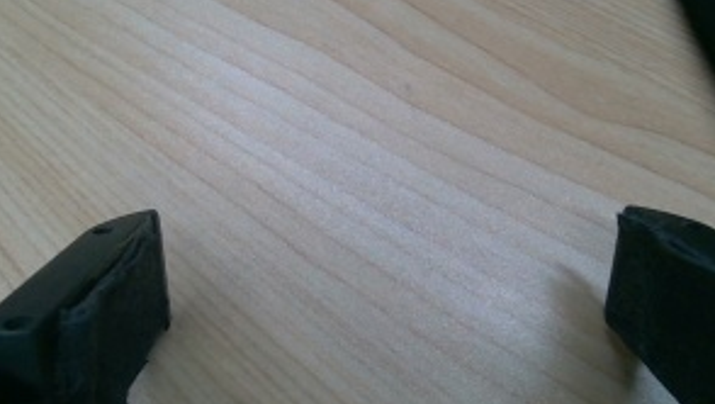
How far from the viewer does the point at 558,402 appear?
0.307ft

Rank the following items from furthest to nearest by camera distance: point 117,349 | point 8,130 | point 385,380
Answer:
point 8,130, point 385,380, point 117,349

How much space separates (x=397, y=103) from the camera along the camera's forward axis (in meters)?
0.12

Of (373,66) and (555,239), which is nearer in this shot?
(555,239)

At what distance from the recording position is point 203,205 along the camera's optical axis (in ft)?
0.36

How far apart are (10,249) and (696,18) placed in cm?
16.9

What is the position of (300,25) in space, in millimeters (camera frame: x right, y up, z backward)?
(-15, 45, -135)

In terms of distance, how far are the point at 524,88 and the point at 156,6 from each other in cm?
9.7

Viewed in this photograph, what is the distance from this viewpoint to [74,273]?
0.06 m

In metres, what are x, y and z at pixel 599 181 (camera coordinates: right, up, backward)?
(0.052, 0.004, -0.115)

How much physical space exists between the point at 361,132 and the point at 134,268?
0.06 meters

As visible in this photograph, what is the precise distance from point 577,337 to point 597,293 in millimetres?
10

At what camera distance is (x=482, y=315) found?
0.10m

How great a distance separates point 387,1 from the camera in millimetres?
140

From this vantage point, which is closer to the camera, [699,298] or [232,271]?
[699,298]

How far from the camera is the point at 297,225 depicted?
108mm

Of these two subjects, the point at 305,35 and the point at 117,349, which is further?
the point at 305,35

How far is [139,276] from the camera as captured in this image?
0.07m

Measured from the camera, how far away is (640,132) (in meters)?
0.12

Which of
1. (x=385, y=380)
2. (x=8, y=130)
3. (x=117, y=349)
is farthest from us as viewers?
(x=8, y=130)

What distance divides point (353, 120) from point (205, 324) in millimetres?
55

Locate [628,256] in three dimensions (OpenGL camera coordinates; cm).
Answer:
(4.1, -0.8, -8.2)

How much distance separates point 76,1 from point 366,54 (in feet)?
0.26
